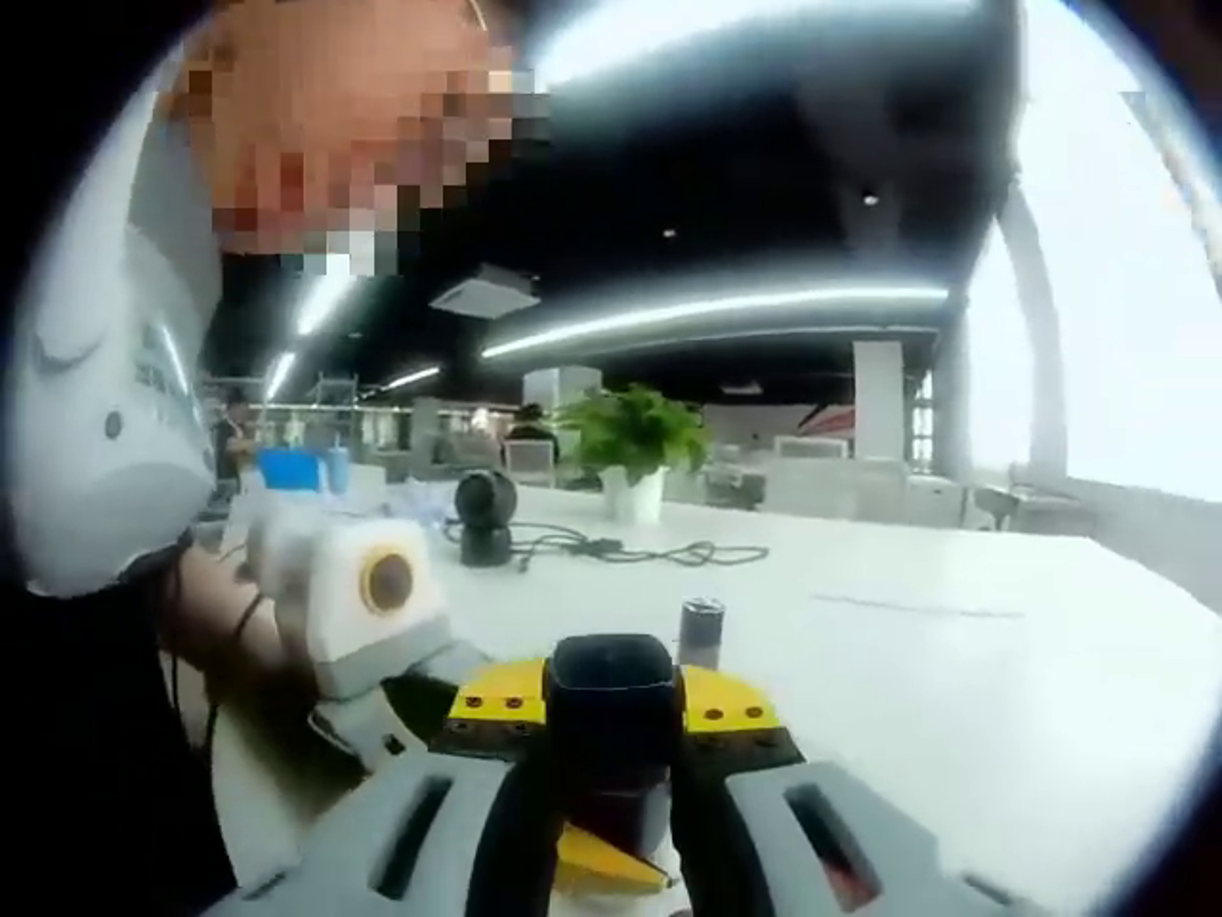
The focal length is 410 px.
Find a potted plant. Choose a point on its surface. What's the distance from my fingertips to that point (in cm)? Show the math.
Where the fingertips would meet: at (663, 638), depth ≈ 12.8 cm
Potted plant: at (638, 434), depth ≈ 86.8 cm
Forward = object depth - fingertip depth = 86.8 - 12.8 = 74.0 cm
Right of the fingertips ≈ 0.7 cm
Down from the fingertips ≈ -13.8 cm
Straight-line distance = √(forward² + right² + down²) = √(74.0² + 0.7² + (-13.8)²) = 75.3 cm
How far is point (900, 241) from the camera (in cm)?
228.1
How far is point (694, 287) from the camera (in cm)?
368.1
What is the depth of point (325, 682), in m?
0.111
